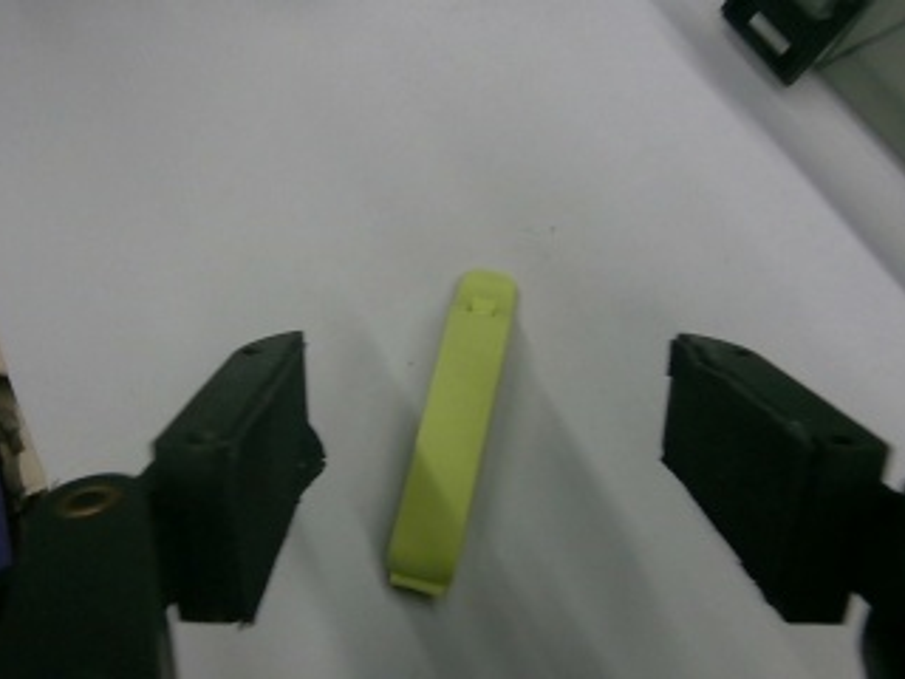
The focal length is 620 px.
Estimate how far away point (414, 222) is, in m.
0.147
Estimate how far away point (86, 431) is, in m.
0.133
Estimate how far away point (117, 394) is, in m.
0.135
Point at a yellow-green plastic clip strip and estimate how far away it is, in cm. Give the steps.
Pixel: (453, 431)
Opposite edges: (413, 593), (494, 272)
Apparent size = √((494 − 413)² + (593 − 272)²) = 331 px
Actual size ≈ 6.9 cm
Depth = focal length × actual size / apparent size = 620 × 6.9 / 331 = 12.9 cm
